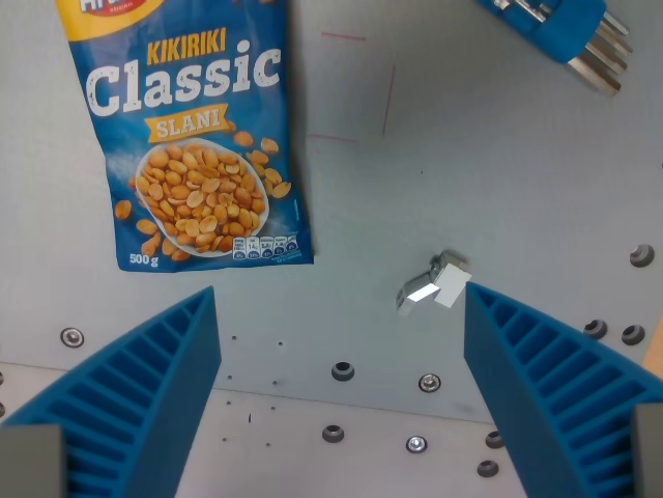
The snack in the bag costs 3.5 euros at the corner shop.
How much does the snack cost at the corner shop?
3.5 euros
Estimate the distance between the camera and the spot at pixel column 174, row 145. Round it. Say it as you would aloud.
Forty centimetres.
Let me know the depth of the grey table at column 466, row 157. Round it. Say it as you would aloud.
Forty-three centimetres.
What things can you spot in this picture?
I can see a blue snack bag, a small shiny metal piece, a blue object with metal prongs, several bolts and holes in a grey surface, and two blue gripper fingers.
What's the camera depth reading for the peanut bag at column 192, row 135? Round it. Say it as you would aloud.
Forty centimetres.
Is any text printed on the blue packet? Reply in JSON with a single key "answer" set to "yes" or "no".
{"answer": "yes"}
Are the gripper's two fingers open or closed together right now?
The gripper's two fingers are open, with a wide gap between them.
Tell me how far it is between the peanut bag at column 192, row 135 and the spot at pixel column 557, row 242. Round it. Say it as you would aloud.
Twenty-seven centimetres.
